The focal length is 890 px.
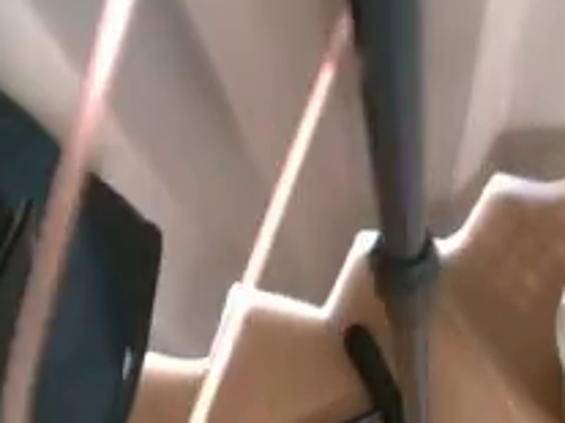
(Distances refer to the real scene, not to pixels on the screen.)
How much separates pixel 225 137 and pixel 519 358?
0.58m

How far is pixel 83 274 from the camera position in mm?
495

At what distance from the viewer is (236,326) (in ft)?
3.85

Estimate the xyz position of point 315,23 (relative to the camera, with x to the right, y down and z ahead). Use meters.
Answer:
(0.029, -0.153, 0.738)

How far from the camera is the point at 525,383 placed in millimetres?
1122

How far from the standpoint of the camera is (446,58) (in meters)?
0.84

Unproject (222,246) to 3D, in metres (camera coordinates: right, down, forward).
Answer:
(-0.060, 0.039, 0.946)

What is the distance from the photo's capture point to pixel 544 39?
0.90 m

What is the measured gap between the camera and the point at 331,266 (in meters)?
1.16

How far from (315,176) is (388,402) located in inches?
13.59

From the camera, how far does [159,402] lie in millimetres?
1174

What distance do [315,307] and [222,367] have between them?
14.8 cm

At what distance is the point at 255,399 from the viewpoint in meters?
1.16

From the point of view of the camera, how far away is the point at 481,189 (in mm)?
1164

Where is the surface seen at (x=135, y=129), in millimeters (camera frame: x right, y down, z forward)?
(-111, -62, 697)
